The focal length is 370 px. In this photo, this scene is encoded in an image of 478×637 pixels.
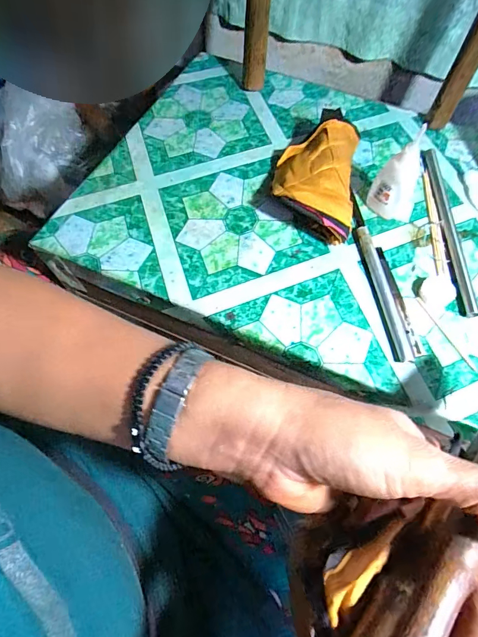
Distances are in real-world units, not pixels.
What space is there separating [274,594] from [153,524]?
0.118 meters

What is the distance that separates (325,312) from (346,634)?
0.252m

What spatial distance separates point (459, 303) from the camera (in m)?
0.376

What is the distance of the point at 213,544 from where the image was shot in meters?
0.329

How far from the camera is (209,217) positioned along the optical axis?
0.420 metres

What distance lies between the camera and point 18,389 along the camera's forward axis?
207 mm

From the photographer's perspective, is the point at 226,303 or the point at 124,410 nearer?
the point at 124,410

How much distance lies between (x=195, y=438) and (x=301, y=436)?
0.053 metres

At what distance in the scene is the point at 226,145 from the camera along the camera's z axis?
46.8 cm

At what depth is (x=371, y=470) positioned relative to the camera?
0.154m

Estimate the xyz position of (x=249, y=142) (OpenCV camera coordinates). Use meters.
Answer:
(0.014, -0.226, 0.474)

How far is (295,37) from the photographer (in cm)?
54.8

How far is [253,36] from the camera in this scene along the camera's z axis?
46.4 cm

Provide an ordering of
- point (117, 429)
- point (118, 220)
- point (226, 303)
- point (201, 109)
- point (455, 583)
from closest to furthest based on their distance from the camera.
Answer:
point (455, 583) < point (117, 429) < point (226, 303) < point (118, 220) < point (201, 109)

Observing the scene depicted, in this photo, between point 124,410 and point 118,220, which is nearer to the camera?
point 124,410

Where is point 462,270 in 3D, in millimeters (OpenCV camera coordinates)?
(240, -51, 395)

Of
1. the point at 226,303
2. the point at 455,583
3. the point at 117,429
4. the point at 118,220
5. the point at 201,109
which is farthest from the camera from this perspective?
the point at 201,109

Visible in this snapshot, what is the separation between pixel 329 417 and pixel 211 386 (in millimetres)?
56

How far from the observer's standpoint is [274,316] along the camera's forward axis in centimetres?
36.9

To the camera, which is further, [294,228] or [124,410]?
[294,228]

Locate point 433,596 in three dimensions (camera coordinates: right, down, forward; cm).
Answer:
(8.0, 11.4, 15.1)

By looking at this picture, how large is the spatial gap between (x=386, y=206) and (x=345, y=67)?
1.003 feet
